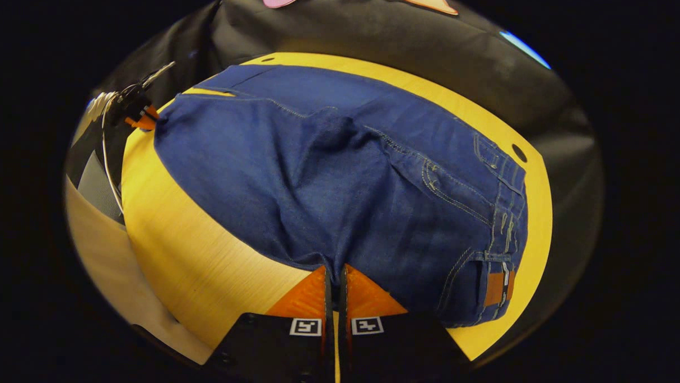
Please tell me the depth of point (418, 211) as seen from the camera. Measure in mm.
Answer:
167
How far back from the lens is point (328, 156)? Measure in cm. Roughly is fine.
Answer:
19
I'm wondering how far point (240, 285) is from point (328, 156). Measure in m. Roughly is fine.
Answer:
0.18
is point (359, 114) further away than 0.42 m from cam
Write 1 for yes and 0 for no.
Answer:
0
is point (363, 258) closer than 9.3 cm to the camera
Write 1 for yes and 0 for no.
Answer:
0
